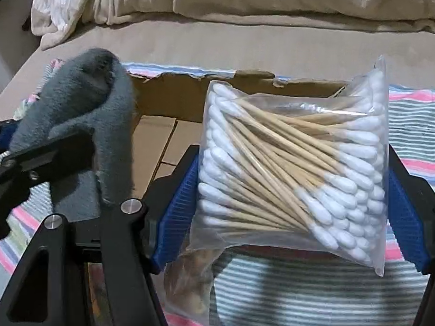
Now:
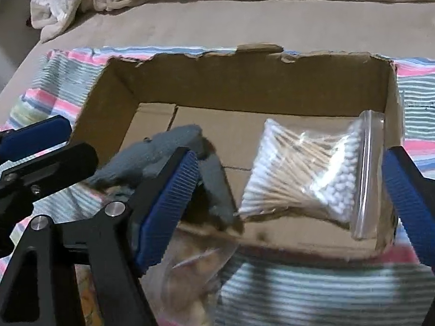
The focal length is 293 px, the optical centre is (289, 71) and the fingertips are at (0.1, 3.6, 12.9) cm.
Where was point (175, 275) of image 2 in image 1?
[176, 265]
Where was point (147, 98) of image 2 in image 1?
[151, 111]
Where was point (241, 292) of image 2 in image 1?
[233, 284]
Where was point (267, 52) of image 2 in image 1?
[260, 78]
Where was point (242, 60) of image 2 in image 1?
[239, 83]
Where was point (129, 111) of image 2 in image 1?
[133, 121]
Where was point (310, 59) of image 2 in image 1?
[296, 85]
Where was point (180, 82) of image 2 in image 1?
[183, 98]
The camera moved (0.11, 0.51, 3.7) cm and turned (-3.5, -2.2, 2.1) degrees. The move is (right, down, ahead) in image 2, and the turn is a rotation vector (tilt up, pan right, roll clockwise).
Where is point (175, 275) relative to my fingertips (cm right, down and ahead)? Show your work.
Same point in image 1: (176, 265)
Lens distortion: large, but it has little effect on this depth
With the camera's turn undone = (176, 265) rotated by (3.5, 2.2, -2.1) degrees = (199, 241)
Parallax in y = 241 - 275 = -34 px
Pixels from centre = 241 - 71 = 170 px
Depth = (focal length * move down - pixels from centre * move ahead) / parallax = (293 * 0.51 - 170 * 3.7) / (-34) = (149.43 - 629) / (-34) = -479.57 / (-34) = 14.1 cm
Right of the camera: about -7.2 cm
Down from the camera: about 12.8 cm
Offset = (right, down, depth) - fingertips = (-7.2, 12.8, 14.1) - (0.1, 3.6, 12.9) = (-7.3, 9.2, 1.2) cm
Between the fingers? no
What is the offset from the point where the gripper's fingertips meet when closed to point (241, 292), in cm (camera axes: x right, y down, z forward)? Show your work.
Same point in image 1: (233, 284)
Lens distortion: large, but it has little effect on this depth
With the camera's turn undone = (233, 284) rotated by (3.5, 2.2, -2.1) degrees = (254, 258)
Parallax in y = 258 - 292 = -34 px
Pixels from centre = 258 - 71 = 187 px
Depth = (focal length * move down - pixels from centre * move ahead) / parallax = (293 * 0.51 - 187 * 3.7) / (-34) = (149.43 - 691.9) / (-34) = -542.47 / (-34) = 16.0 cm
Right of the camera: about -3.3 cm
Down from the camera: about 15.4 cm
Offset = (right, down, depth) - fingertips = (-3.3, 15.4, 16.0) - (0.1, 3.6, 12.9) = (-3.4, 11.8, 3.1) cm
Between the fingers? no
